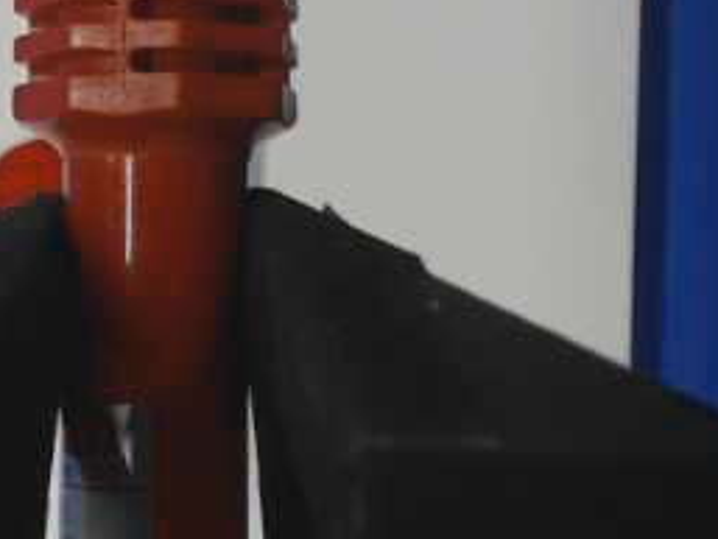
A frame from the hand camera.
**What's the camera's distance to the surface at (205, 353)? Tell me briefly.**
About 152 mm from the camera.

**Compute the depth of the surface at (708, 65) in camera coordinates. Tell me briefly.**
Looks like 357 mm.

**What is the depth value of the surface at (118, 506)? Tell me briefly.**
151 mm from the camera.

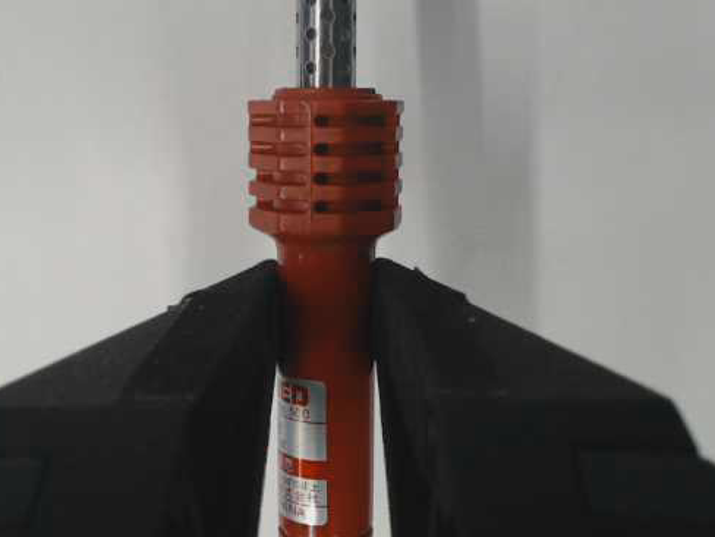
**What's the camera's distance to the surface at (503, 112)? Tell me briefly.**
About 206 mm from the camera.

**Compute the depth of the surface at (529, 437) in camera coordinates. Tell me briefly.**
Looks like 81 mm.

**What is the depth value of the surface at (683, 213)? Tell me briefly.**
218 mm from the camera.

